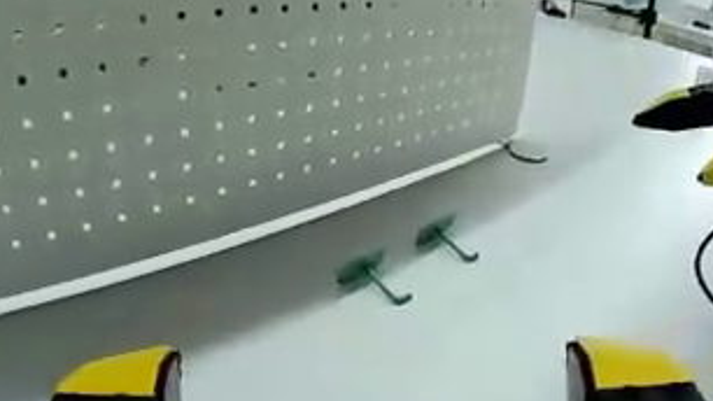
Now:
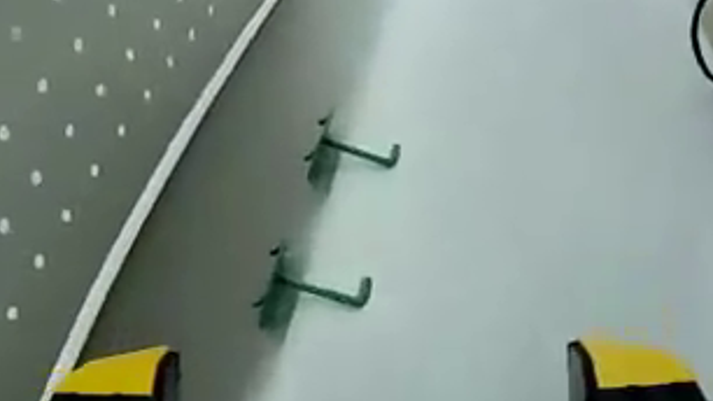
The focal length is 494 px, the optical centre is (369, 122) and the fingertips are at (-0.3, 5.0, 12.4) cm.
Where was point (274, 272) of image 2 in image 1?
[365, 262]
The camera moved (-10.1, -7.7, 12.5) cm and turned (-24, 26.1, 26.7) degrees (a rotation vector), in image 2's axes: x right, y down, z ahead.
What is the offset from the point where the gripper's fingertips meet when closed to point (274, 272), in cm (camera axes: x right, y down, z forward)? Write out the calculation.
Same point in image 1: (365, 262)
Lens distortion: small
Without the rotation = (365, 262) rotated by (24, -26.1, -26.7) degrees = (152, 100)
Shift in y = 100 - 272 = -172 px
Pixels from centre = 100 - 122 = -22 px
Depth = (focal length × move down - pixels from centre × move ahead) / shift = (494 × (-7.7) - (-22) × 12.5) / (-172) = (-3803.8 - (-275)) / (-172) = -3528.8 / (-172) = 20.5 cm
Right of the camera ≈ -4.1 cm
Down from the camera ≈ 6.5 cm
Offset = (right, down, depth) - fingertips = (-4.1, 6.5, 20.5) - (-0.3, 5.0, 12.4) = (-3.8, 1.5, 8.1) cm
Is that point where the fingertips would close? no
